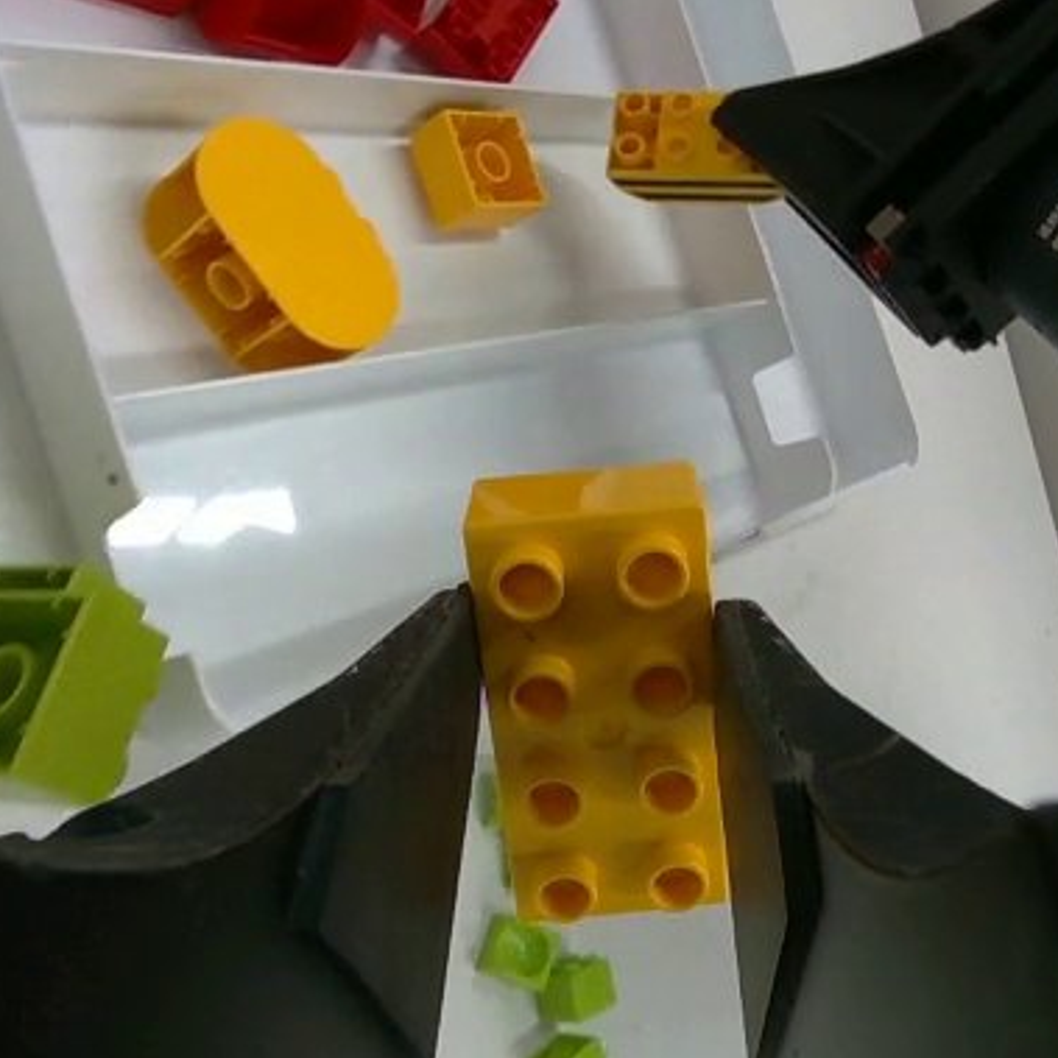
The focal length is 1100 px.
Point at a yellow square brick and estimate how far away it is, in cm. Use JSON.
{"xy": [665, 152], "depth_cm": 34.1}
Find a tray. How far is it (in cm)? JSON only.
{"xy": [280, 512], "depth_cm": 28.5}
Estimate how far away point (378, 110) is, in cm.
32.1
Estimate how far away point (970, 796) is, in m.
0.081
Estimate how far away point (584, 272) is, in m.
0.395
